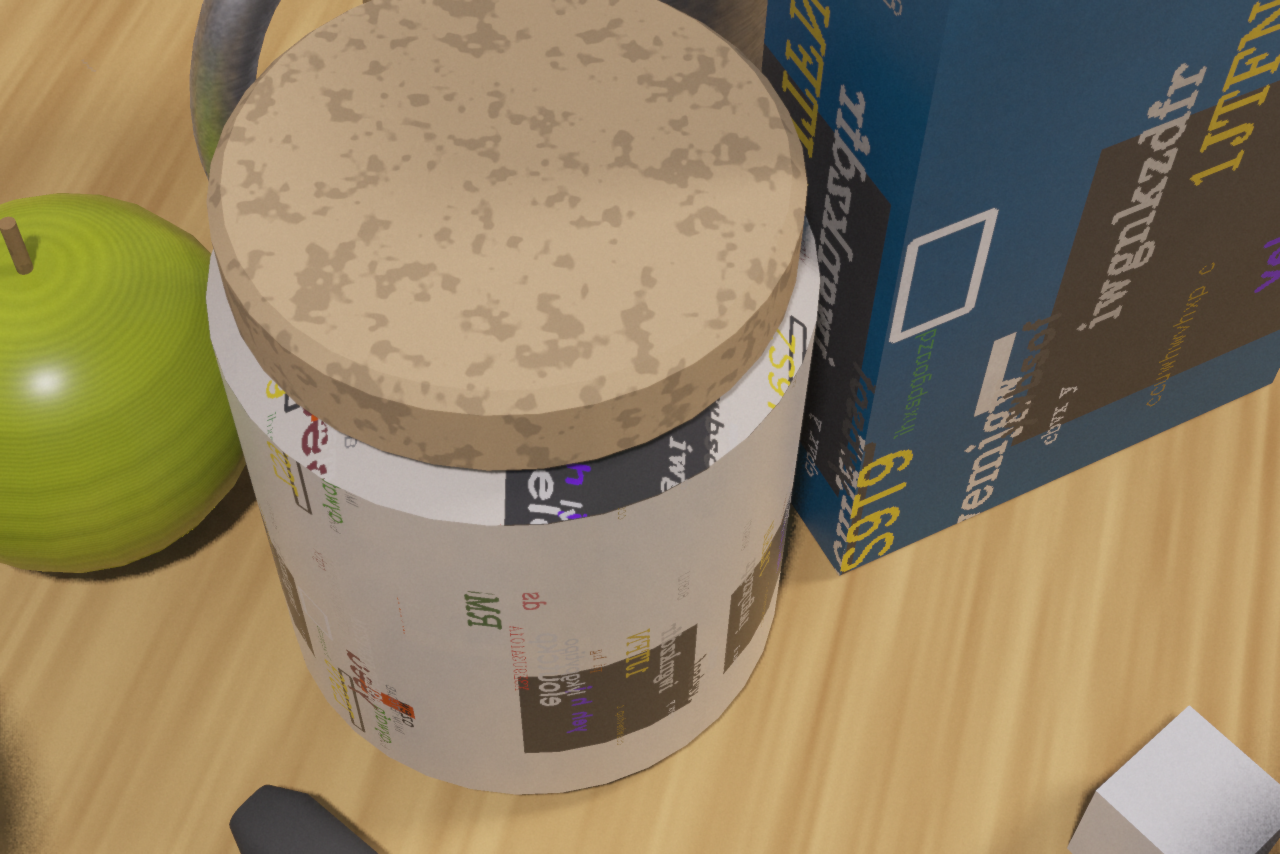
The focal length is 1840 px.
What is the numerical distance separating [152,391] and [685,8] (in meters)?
0.099

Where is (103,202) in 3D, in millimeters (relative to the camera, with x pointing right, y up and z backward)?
(-85, 36, -292)

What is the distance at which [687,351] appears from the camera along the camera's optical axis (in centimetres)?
21.2

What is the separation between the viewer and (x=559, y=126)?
232 millimetres

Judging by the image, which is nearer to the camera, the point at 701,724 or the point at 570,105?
the point at 570,105

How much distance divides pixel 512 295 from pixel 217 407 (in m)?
0.087

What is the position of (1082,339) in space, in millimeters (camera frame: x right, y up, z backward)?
(69, 14, -289)

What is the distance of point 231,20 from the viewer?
0.873 feet

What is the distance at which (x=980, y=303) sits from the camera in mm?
265

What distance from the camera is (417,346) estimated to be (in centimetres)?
21.1

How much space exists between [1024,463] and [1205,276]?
44mm

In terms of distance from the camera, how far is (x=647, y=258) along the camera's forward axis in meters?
0.219

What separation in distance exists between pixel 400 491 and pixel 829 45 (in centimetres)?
8.1

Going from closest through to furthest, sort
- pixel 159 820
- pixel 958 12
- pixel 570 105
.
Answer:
1. pixel 958 12
2. pixel 570 105
3. pixel 159 820

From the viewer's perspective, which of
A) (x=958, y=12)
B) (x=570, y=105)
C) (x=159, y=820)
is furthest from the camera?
(x=159, y=820)

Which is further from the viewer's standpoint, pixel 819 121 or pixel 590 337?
pixel 819 121

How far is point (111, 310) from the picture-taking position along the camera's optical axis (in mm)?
276

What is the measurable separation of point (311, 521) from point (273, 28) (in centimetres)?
18.5

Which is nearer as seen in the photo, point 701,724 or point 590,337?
point 590,337

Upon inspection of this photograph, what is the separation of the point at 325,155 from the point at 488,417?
1.73 inches

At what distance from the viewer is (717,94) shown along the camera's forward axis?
23.6cm

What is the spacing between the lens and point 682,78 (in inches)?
9.34

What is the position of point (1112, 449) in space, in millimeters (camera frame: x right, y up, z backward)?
(84, -4, -327)
